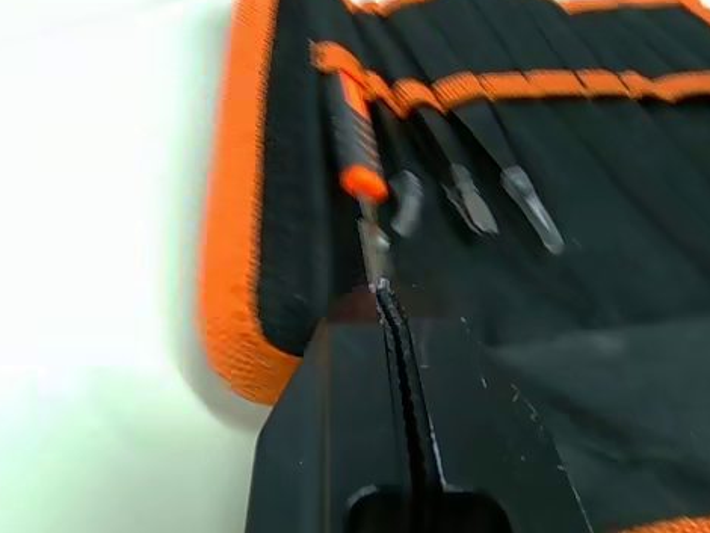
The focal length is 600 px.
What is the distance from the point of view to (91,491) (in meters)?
0.10

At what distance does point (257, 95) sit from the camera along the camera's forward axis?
13.2cm

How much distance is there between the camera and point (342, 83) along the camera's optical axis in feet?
0.47

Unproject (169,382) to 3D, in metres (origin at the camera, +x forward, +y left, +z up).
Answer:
(0.110, 0.034, -0.021)

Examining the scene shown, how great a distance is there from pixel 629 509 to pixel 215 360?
0.07 m

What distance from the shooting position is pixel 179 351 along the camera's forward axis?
0.11 m

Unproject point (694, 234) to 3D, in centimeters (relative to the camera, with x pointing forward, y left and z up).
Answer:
(14.2, -8.0, 0.8)

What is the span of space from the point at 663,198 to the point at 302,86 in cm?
9.4

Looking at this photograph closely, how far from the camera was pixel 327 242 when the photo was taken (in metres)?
0.12

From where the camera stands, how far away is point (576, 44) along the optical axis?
19.6cm

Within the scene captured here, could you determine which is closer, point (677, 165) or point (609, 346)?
point (609, 346)

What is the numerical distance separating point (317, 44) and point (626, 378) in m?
0.11

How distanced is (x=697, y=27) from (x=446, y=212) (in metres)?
0.15

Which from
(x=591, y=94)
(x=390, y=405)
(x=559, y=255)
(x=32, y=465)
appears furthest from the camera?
(x=591, y=94)

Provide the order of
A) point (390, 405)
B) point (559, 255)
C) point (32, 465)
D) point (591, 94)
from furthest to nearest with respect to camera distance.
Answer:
point (591, 94)
point (559, 255)
point (32, 465)
point (390, 405)

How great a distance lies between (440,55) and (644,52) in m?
0.07

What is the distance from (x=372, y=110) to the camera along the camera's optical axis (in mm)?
152

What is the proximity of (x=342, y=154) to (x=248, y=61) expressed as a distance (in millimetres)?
35

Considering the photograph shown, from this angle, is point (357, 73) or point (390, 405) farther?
point (357, 73)

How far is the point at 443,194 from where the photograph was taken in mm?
140

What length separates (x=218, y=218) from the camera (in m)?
0.11

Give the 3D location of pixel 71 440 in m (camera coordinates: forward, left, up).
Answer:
(0.101, 0.049, -0.030)

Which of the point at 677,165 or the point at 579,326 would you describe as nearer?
the point at 579,326
